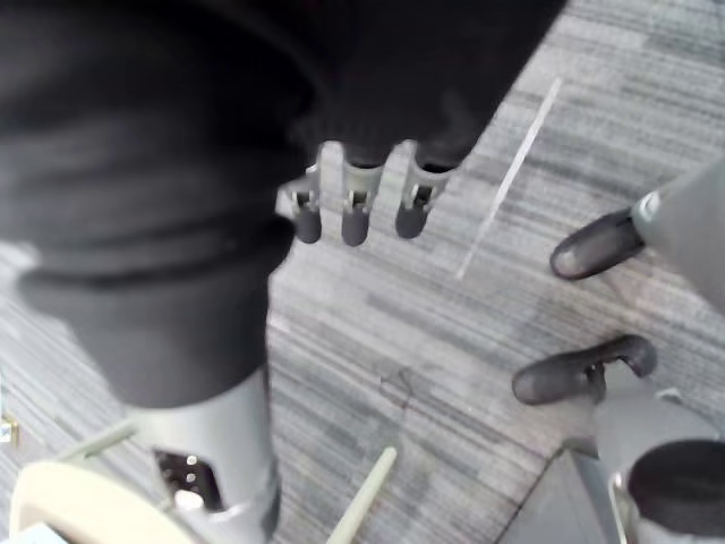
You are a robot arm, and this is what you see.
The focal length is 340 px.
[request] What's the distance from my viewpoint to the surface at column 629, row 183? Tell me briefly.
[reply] About 470 millimetres.
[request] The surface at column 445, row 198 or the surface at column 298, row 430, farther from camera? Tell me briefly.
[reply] the surface at column 298, row 430
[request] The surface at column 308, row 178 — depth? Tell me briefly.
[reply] Somewhere near 143 millimetres.
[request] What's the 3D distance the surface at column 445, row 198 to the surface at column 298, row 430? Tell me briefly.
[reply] About 557 millimetres, straight-line.
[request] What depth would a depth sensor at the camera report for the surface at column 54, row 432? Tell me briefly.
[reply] 1126 millimetres, roughly.
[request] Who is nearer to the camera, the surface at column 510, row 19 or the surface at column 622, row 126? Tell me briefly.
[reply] The surface at column 510, row 19 is the nearer one.
